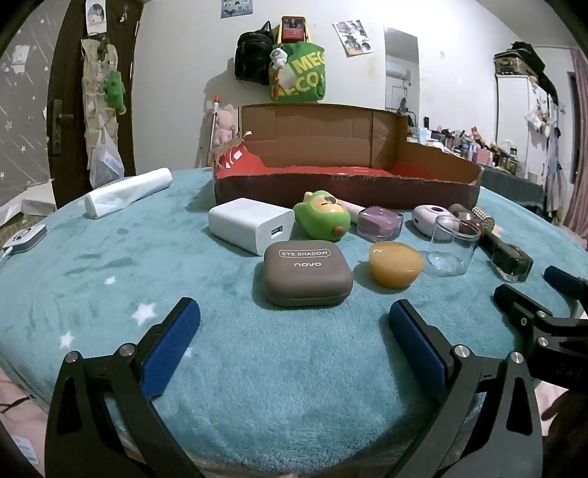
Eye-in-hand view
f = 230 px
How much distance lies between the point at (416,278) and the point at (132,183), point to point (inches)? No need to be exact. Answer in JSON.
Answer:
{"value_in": 14}
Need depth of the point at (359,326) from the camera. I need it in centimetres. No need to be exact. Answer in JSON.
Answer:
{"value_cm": 10}
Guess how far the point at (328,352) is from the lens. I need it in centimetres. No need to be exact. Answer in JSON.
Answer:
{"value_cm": 9}
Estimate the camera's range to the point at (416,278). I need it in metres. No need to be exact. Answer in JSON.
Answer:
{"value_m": 0.12}
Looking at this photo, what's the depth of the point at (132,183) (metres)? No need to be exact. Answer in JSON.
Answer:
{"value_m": 0.27}
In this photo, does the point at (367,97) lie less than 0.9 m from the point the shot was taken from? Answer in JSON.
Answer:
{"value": false}
